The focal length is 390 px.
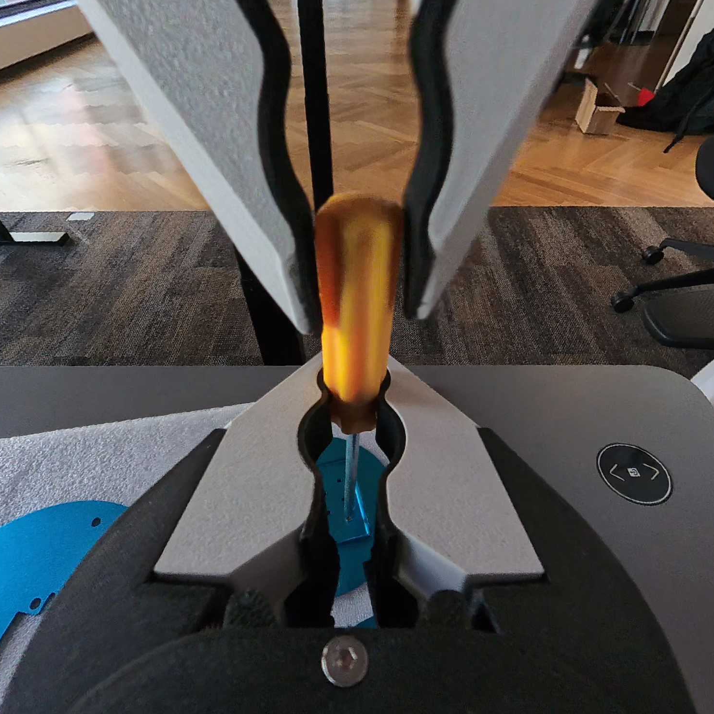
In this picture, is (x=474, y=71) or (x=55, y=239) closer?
(x=474, y=71)

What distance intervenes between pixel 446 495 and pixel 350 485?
83 millimetres

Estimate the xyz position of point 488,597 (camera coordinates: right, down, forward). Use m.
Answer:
(0.021, 0.038, 0.057)

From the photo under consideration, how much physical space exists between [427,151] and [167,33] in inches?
1.57

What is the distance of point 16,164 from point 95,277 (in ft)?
4.931

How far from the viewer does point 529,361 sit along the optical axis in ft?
4.004

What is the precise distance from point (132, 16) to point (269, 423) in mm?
74

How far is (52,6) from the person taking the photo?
4538mm

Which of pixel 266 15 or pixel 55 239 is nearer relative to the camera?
pixel 266 15

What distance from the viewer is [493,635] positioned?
0.162 ft

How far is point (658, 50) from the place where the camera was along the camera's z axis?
4.293 meters

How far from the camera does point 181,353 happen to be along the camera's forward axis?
1.267 m

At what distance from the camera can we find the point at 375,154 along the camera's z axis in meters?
2.426

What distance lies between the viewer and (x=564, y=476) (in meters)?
0.195

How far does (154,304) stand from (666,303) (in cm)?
148.6

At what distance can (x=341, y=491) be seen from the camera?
186 mm

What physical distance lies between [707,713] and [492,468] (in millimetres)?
150

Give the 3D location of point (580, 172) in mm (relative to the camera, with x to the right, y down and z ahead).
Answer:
(1207, -971, 2212)

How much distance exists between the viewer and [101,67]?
401.6 centimetres

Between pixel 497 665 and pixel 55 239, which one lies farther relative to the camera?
pixel 55 239

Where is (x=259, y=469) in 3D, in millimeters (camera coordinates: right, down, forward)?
(-21, 25, 82)
